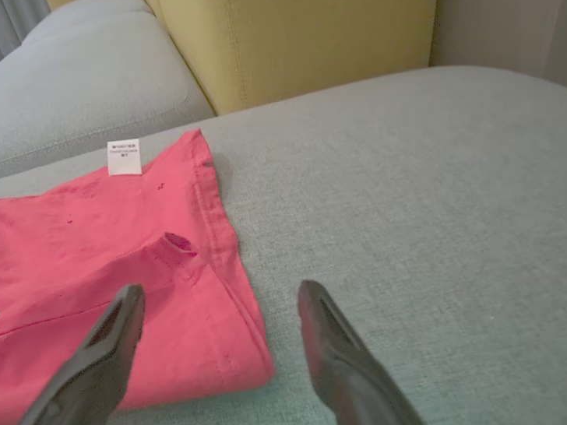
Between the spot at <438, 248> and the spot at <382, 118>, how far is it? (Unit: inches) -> approximately 6.4 in
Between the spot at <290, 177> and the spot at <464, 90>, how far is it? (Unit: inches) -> approximately 8.1 in
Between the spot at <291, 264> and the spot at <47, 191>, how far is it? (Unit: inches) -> approximately 8.4 in
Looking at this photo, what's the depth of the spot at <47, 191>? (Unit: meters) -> approximately 0.285 m
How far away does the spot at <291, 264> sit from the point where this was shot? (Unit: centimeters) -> approximately 20.8 cm
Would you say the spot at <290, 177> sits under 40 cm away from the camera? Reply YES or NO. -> YES
